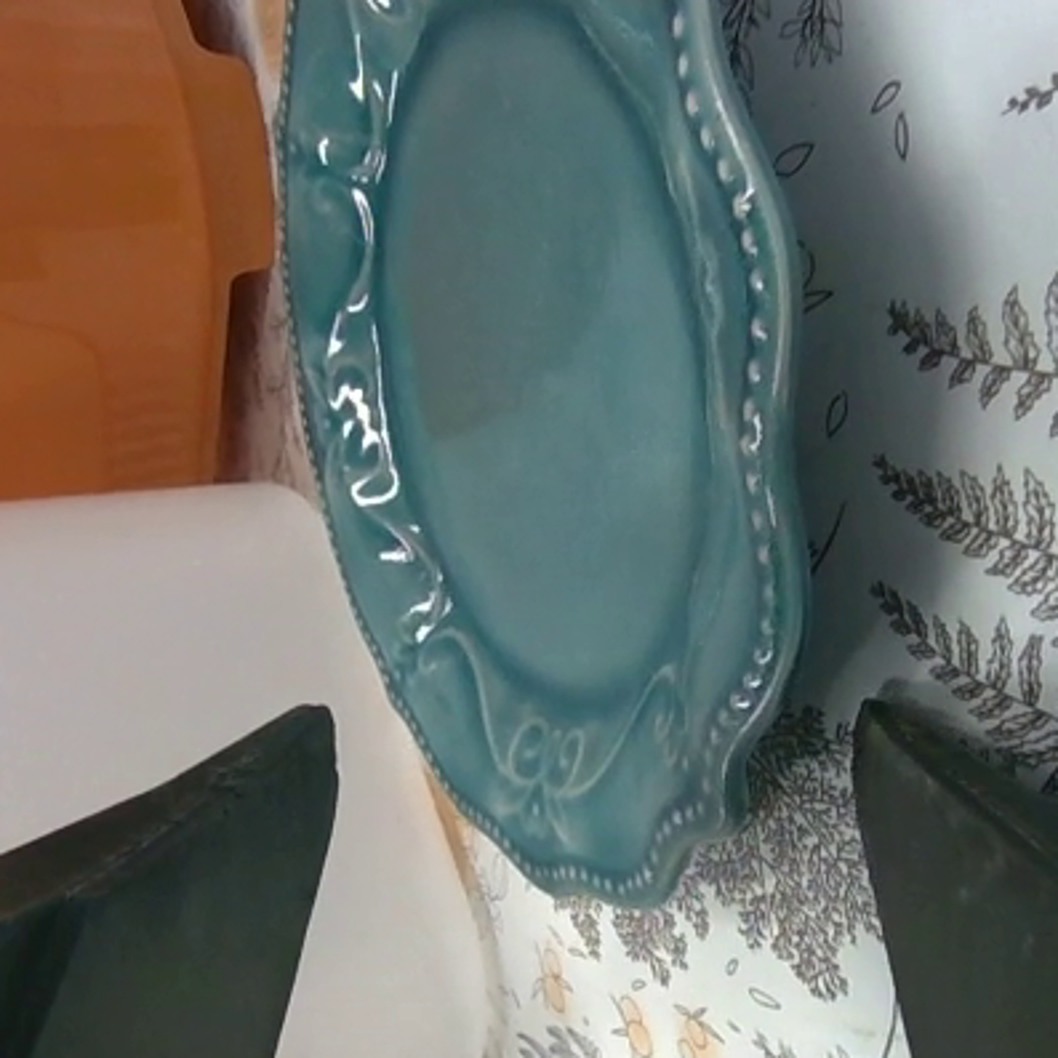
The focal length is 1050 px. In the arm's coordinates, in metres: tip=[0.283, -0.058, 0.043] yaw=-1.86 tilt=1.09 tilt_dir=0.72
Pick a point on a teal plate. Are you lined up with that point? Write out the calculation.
Teal plate: at (542, 275)
Going straight down, the gripper lands at: (683, 701)
Error right in the picture ≈ -0.061 m
Error up in the picture ≈ 0.056 m
Picture right, in the arm's axes = (cos(yaw), sin(yaw)) = (cos(-1.86), sin(-1.86)) = (-0.285, -0.958)
Picture up, in the arm's axes = (-sin(yaw), cos(yaw)) = (0.958, -0.285)
Move = error right · picture right + error up · picture up = -0.061 · (-0.285, -0.958) + 0.056 · (0.958, -0.285) = (0.071, 0.042) m
Target = tip + move = (0.283, -0.058) + (0.071, 0.042) = (0.354, -0.016) m
Distance to move = √(0.071² + 0.042²) = 0.082 m
Lined up (within 0.02 m)? 0.082 ≥ 0.02, so no
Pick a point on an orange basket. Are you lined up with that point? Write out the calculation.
Orange basket: at (14, 193)
Going straight down, the gripper lands at: (683, 701)
Error right in the picture ≈ -0.258 m
Error up in the picture ≈ 0.069 m
Picture right, in the arm's axes = (cos(yaw), sin(yaw)) = (cos(-1.86), sin(-1.86)) = (-0.285, -0.958)
Picture up, in the arm's axes = (-sin(yaw), cos(yaw)) = (0.958, -0.285)
Move = error right · picture right + error up · picture up = -0.258 · (-0.285, -0.958) + 0.069 · (0.958, -0.285) = (0.140, 0.227) m
Target = tip + move = (0.283, -0.058) + (0.140, 0.227) = (0.423, 0.169) m
Distance to move = √(0.140² + 0.227²) = 0.267 m
Lined up (within 0.02 m)? 0.267 ≥ 0.02, so no
